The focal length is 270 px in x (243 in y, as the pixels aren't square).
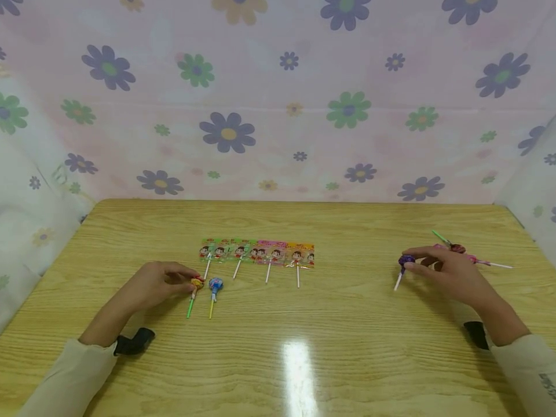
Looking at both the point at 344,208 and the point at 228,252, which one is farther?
the point at 344,208

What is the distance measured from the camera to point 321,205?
0.656m

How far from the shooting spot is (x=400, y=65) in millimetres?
396

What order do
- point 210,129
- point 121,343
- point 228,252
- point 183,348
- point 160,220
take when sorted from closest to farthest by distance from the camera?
point 121,343 → point 183,348 → point 210,129 → point 228,252 → point 160,220

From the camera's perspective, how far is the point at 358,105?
44.6 cm

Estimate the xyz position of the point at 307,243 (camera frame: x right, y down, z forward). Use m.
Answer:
(0.062, 0.082, 0.575)

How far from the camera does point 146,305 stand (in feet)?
1.324

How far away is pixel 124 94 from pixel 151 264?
30.6 cm

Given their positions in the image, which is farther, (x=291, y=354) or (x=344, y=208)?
(x=344, y=208)

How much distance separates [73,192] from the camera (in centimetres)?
59.6

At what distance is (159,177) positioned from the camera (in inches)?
23.77

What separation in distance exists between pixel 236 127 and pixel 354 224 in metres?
0.344

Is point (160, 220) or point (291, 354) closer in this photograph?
point (291, 354)

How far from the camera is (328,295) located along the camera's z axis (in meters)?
0.494

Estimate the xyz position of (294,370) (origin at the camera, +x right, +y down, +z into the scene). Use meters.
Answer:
(0.026, 0.269, 0.408)

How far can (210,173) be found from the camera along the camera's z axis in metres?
0.585

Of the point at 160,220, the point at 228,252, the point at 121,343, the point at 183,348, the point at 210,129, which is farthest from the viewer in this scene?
the point at 160,220

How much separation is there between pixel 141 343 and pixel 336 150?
0.489 metres

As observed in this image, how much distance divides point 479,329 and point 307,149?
445 mm

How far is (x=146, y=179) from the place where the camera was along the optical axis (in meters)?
0.609

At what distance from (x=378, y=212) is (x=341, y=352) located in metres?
0.350

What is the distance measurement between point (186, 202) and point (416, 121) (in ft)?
1.730

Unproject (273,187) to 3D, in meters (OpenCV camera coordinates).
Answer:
(-0.010, -0.054, 0.616)
